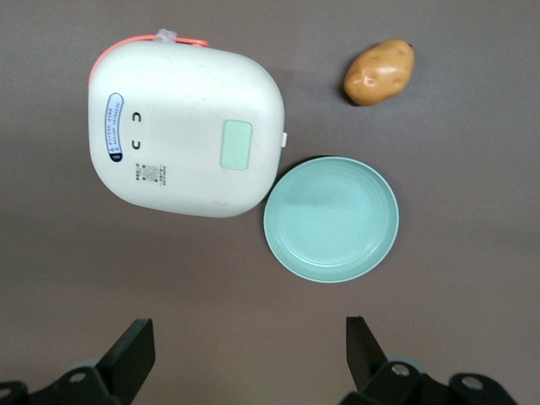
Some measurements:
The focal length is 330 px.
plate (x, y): <332, 217>
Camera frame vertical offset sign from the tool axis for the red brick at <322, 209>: not in view
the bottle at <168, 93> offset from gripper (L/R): can't see any bottle
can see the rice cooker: 1
